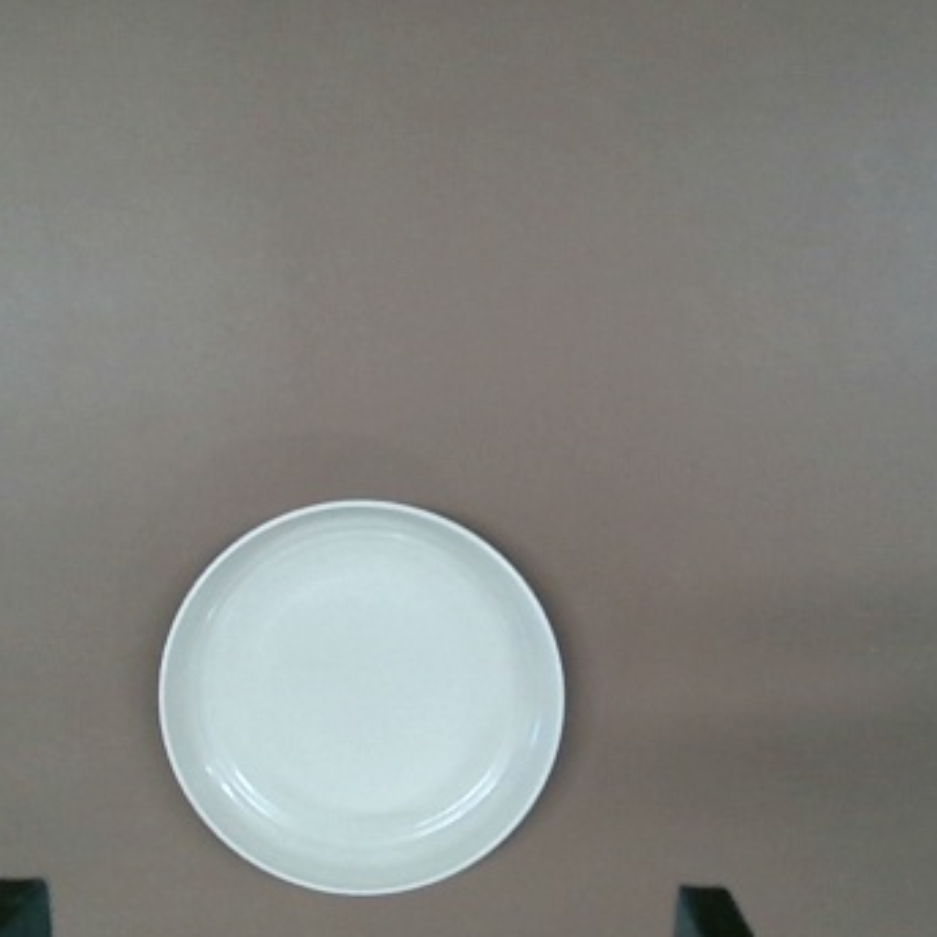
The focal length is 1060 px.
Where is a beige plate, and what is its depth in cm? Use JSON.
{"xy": [365, 697], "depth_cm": 53.9}
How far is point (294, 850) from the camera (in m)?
0.54
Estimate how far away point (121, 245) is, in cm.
52.1
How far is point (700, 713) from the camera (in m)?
0.54
